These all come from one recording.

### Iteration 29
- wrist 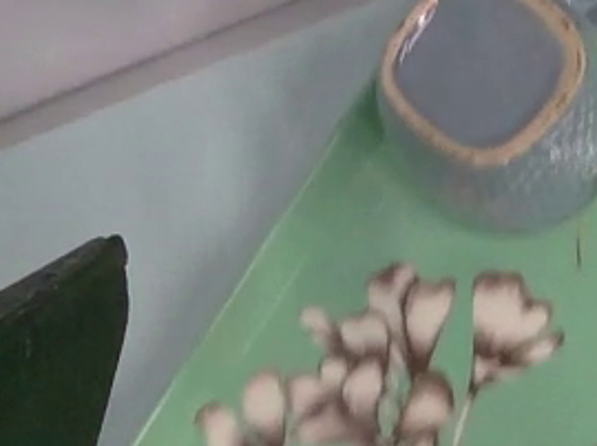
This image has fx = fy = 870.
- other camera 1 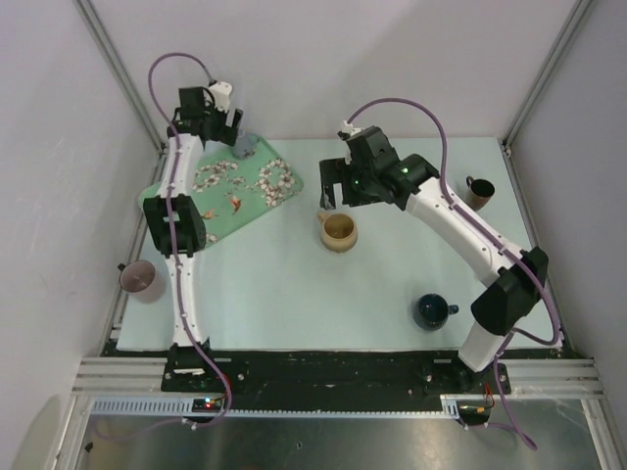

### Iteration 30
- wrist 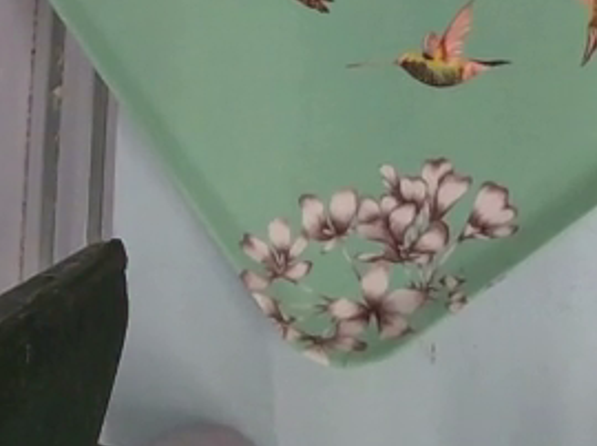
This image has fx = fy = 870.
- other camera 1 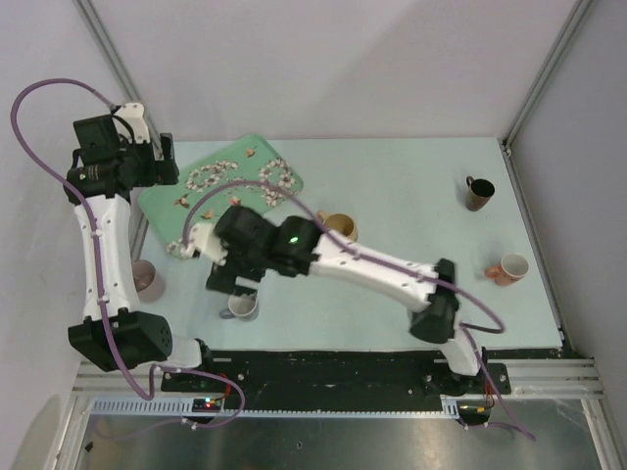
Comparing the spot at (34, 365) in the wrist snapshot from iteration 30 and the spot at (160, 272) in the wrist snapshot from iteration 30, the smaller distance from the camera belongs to the spot at (34, 365) in the wrist snapshot from iteration 30.
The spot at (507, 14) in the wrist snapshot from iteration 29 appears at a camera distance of 18.9 centimetres.
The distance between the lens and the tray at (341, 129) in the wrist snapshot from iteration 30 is 45.4 centimetres.
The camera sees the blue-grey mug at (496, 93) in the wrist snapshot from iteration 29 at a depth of 18.8 centimetres.
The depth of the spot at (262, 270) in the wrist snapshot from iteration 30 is 45.7 centimetres.
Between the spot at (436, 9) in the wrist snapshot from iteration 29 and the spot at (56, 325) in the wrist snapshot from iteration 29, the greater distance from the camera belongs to the spot at (436, 9) in the wrist snapshot from iteration 29.
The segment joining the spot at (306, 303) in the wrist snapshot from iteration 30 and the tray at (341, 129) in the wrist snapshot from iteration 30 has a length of 9.3 centimetres.
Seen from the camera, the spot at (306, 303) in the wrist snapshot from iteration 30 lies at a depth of 45.8 centimetres.
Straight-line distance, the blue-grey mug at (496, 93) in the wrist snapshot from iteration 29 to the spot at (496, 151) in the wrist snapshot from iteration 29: 1.3 centimetres.
